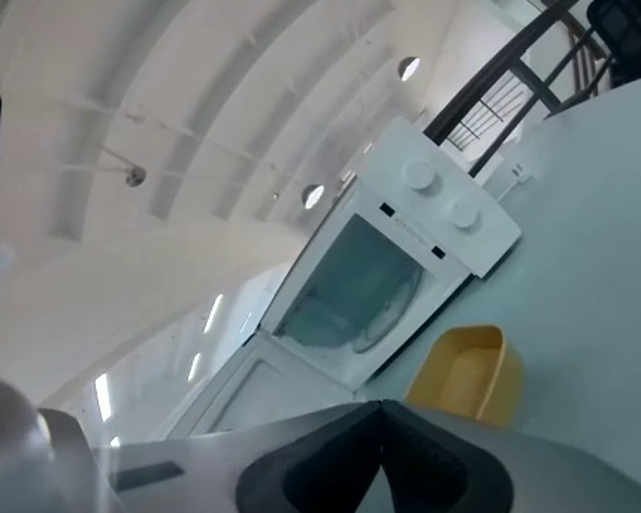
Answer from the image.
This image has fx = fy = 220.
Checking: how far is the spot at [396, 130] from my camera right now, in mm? The depth is 272mm.
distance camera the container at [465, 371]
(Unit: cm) Somewhere near 19.9cm.
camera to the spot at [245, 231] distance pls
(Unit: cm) It's roughly 527.8cm from the lens.
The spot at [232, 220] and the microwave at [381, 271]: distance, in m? About 5.089m, straight-line.
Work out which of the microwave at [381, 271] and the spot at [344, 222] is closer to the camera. Closer: the spot at [344, 222]
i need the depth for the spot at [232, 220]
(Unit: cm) 515.2cm or so.
